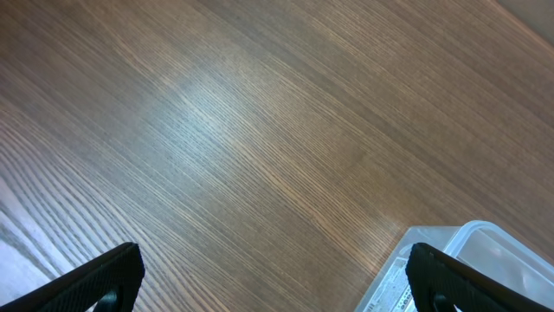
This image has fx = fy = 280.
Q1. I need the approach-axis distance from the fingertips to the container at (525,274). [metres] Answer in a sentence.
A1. For the fingertips to be even with the container at (525,274), the arm must advance 0.154 metres.

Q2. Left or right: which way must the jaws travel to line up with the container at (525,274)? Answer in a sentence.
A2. Relative to the end effector, the container at (525,274) falls on the right.

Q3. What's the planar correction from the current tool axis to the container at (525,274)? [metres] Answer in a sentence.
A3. The sideways and vertical offset from the gripper's axis to the container at (525,274) is 0.280 metres to the right and 0.185 metres down.

